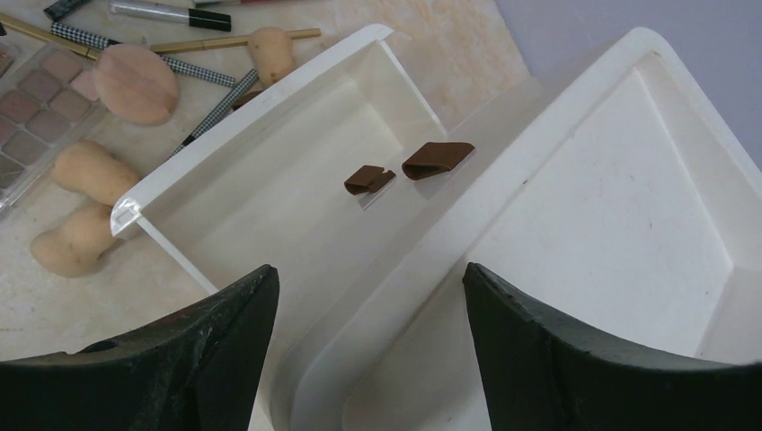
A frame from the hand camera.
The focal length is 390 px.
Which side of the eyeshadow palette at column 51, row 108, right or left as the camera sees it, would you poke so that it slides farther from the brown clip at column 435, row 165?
right

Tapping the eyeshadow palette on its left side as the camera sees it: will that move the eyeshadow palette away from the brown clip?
no

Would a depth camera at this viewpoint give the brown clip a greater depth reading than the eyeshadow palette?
no

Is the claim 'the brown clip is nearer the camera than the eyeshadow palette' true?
yes

